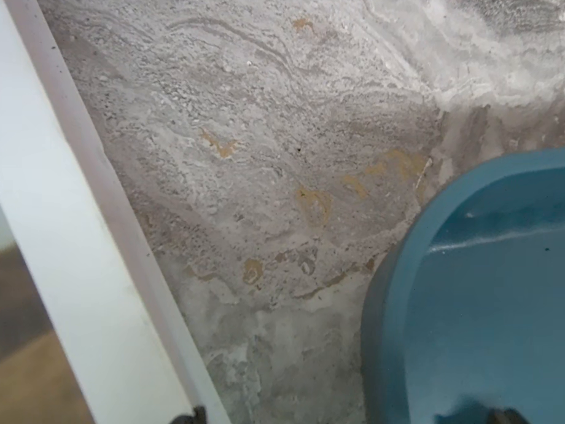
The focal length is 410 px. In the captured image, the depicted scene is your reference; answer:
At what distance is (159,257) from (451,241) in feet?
0.362

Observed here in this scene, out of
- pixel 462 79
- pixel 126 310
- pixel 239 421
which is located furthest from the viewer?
pixel 462 79

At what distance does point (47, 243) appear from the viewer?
112 millimetres

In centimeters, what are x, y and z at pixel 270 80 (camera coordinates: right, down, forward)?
(-0.4, -5.0, 16.6)

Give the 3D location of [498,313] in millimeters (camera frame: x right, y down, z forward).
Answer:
(88, 38, 156)

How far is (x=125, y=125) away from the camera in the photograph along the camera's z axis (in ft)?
0.523

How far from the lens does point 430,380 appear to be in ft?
0.497

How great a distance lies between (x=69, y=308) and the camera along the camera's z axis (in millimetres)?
110

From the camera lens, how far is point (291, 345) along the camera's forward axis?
152mm

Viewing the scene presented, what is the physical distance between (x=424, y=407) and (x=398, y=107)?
11.1 cm

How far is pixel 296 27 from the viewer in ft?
0.557

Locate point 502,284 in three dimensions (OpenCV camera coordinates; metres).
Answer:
(0.090, 0.028, 0.158)

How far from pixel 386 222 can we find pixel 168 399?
3.72 inches

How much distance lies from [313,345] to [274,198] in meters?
0.052

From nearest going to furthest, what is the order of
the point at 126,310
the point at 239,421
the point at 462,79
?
the point at 126,310 → the point at 239,421 → the point at 462,79

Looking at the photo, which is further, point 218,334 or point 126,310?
point 218,334

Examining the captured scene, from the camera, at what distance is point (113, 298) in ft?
0.364

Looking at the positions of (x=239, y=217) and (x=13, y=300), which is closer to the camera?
(x=13, y=300)

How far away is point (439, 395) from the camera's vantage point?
0.151 meters

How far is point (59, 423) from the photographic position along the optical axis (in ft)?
0.353

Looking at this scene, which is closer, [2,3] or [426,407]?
[2,3]

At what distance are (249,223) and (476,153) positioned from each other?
0.100 meters

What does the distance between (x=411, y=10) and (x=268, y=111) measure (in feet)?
0.263
